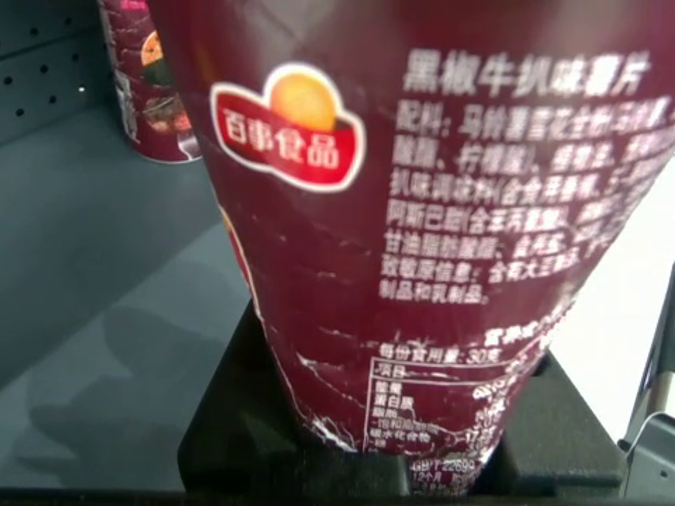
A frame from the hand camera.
Q: Of the point at (6,364) and the point at (111,280), which lies nearer to the camera?
A: point at (6,364)
Q: What depth would a depth sensor at the camera report for the point at (131,447) in cm? A rough figure will do. Just the number.
A: 22
Q: Say which is nearer to the lens: the point at (73,375) or the point at (38,70).
A: point at (73,375)
